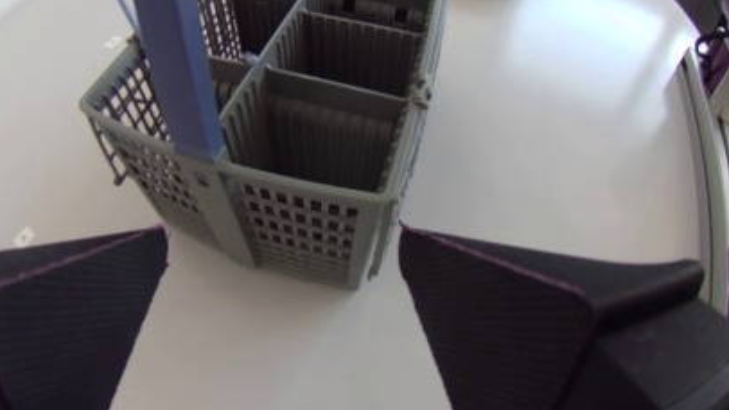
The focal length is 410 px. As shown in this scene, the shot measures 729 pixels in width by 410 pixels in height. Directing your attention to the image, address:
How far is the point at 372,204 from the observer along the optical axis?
14.1cm

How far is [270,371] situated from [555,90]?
1.092 ft

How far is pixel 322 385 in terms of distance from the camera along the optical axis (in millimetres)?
216

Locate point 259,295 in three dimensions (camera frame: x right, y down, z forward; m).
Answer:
(-0.061, 0.057, 0.239)

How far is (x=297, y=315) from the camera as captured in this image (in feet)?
0.772

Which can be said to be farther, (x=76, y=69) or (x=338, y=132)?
(x=76, y=69)

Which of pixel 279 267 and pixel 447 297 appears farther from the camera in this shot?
pixel 279 267

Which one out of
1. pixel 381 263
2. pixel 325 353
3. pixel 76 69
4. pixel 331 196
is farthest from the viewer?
pixel 76 69

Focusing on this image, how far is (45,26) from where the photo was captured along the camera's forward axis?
357 millimetres

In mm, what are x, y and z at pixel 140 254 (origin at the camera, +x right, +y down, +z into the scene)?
(-50, 13, 83)

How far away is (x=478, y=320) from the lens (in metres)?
0.072

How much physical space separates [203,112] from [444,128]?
8.90 inches

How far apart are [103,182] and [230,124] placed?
172mm

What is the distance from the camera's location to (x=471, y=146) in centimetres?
30.7

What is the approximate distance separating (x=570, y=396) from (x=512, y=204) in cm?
25.1

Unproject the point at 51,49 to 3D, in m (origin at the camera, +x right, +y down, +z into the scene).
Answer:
(-0.352, -0.166, 0.336)

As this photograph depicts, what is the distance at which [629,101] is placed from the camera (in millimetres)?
352

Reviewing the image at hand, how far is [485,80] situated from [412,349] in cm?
23.9

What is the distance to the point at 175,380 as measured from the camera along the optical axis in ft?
0.675

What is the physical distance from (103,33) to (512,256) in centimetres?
46.2

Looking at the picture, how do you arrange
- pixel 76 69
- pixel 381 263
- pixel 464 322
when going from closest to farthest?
pixel 464 322 < pixel 381 263 < pixel 76 69

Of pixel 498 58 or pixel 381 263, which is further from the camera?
pixel 498 58

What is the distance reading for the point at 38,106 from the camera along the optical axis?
294mm
